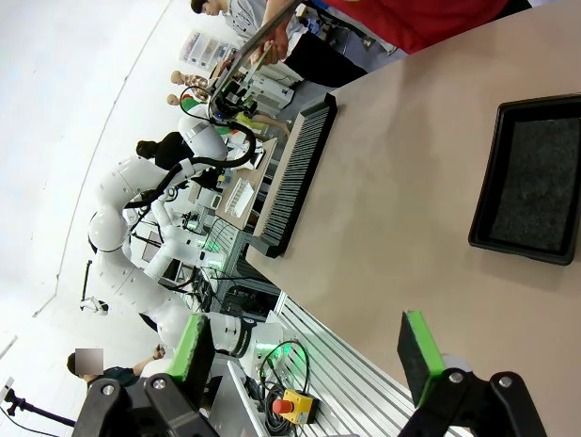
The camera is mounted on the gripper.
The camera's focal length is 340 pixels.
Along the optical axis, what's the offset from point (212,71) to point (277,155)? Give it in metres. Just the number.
-2.544
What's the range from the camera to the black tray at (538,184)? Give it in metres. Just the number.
0.302
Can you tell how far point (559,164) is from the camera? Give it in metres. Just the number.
0.280
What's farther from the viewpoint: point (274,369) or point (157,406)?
point (274,369)
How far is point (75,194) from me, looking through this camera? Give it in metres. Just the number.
4.273
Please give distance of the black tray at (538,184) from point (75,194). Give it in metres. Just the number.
5.257
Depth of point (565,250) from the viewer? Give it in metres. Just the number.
0.247
